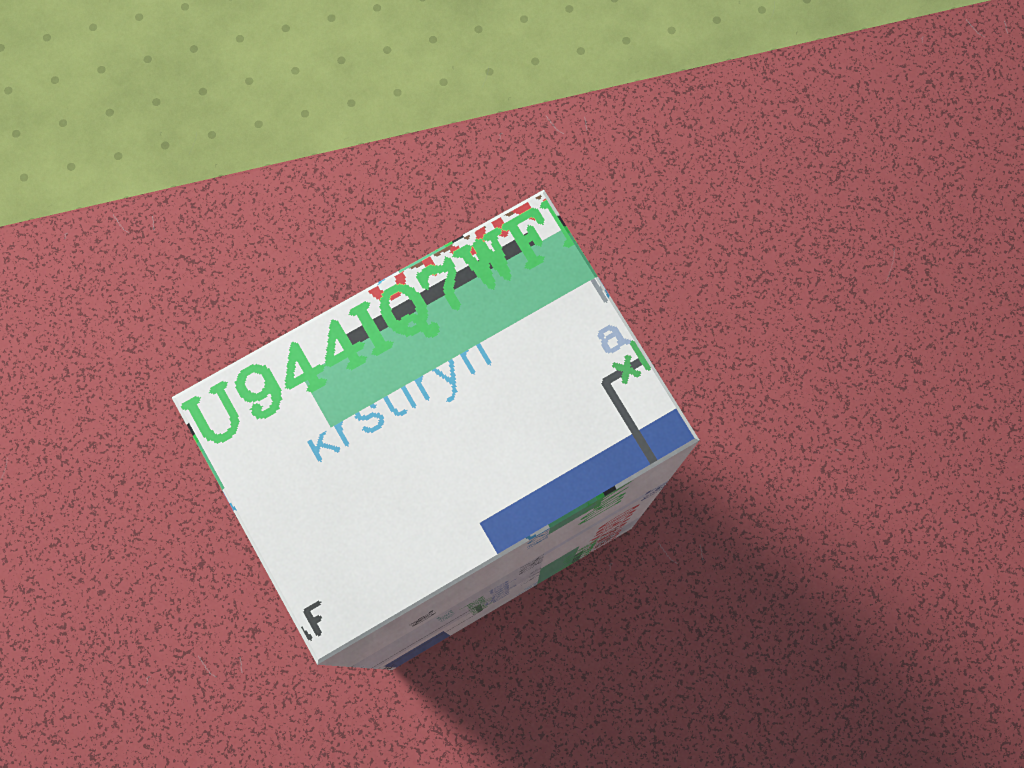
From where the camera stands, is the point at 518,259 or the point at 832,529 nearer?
the point at 518,259

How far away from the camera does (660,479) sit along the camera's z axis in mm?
338

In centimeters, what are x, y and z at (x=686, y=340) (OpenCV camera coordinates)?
(6.1, -1.5, 48.6)

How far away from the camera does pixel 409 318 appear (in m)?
0.302

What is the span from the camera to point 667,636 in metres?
0.465

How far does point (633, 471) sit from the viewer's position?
0.967 ft

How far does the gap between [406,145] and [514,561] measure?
0.221 metres

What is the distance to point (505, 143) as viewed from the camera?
0.501 m

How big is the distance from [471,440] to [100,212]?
0.253m

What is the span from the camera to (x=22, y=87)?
119.7cm

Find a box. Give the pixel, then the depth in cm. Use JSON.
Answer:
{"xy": [440, 440], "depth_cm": 29.6}

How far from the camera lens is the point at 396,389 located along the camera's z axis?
0.979 ft

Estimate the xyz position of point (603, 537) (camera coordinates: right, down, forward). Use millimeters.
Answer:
(28, 47, 429)

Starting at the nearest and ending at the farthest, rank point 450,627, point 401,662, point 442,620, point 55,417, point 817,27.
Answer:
point 442,620 < point 450,627 < point 401,662 < point 55,417 < point 817,27

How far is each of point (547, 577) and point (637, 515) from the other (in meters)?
0.055

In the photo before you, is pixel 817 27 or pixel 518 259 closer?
pixel 518 259

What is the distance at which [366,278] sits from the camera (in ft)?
1.609

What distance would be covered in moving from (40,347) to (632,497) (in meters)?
0.244
